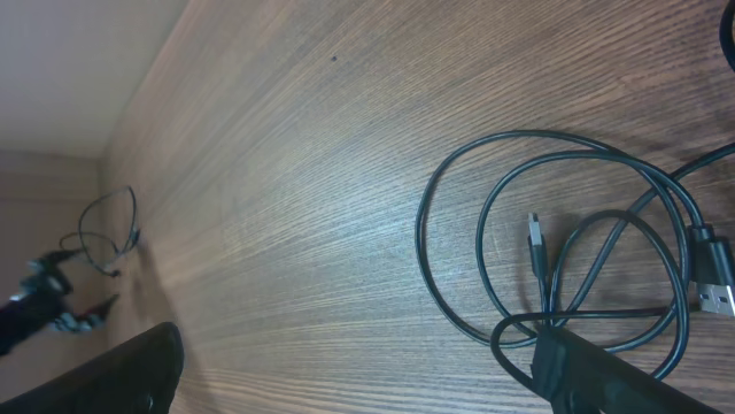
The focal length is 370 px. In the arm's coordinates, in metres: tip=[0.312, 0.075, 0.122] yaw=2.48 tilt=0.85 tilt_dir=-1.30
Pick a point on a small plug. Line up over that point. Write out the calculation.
Small plug: at (713, 276)
Spot straight below the gripper: (536, 281)
Error right in the picture ~ 0.067 m
Error up in the picture ~ 0.010 m
Picture right, in the arm's axes = (cos(yaw), sin(yaw)) = (cos(2.48), sin(2.48)) = (-0.789, 0.614)
Picture up, in the arm's axes = (-sin(yaw), cos(yaw)) = (-0.614, -0.789)
Move = error right * picture right + error up * picture up = 0.067 * (-0.789, 0.614) + 0.010 * (-0.614, -0.789) = (-0.059, 0.033) m
New position = tip + move = (0.312, 0.075) + (-0.059, 0.033) = (0.253, 0.108) m
Length of the move = sqrt((-0.059)**2 + 0.033**2) = 0.068 m
Lined up already (within 0.02 m)? 0.068 >= 0.02, so no
